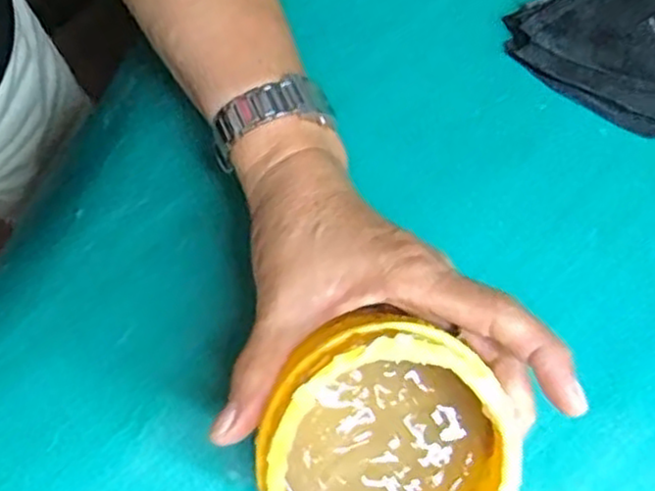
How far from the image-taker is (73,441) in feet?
1.194

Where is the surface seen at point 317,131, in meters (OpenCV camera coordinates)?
(-0.004, -0.052, 0.338)

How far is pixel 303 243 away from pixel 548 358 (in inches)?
4.18

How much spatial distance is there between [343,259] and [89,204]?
7.17 inches

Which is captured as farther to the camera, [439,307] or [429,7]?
[429,7]

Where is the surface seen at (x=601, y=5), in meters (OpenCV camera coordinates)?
(0.168, -0.147, 0.438)

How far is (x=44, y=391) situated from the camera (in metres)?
0.373

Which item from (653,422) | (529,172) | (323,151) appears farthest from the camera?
(529,172)

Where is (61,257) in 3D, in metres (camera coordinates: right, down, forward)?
(-0.143, 0.006, 0.406)

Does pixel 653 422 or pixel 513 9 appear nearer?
pixel 653 422

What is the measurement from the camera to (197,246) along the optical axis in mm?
401

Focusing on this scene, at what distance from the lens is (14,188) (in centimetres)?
66.4

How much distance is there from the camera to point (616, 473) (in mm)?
358

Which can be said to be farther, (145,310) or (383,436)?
(145,310)

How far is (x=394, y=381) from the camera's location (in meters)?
0.310

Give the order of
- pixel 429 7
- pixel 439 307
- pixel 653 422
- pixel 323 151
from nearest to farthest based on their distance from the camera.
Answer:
pixel 439 307, pixel 323 151, pixel 653 422, pixel 429 7

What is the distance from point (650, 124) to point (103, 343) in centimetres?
32.4

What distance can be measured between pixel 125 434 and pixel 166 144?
160mm

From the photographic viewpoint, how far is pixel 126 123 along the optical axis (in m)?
0.432

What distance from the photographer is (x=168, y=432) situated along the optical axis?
364mm

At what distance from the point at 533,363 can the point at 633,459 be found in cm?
14.3

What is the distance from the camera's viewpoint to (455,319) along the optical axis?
0.910ft

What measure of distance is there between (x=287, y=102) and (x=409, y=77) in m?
0.147
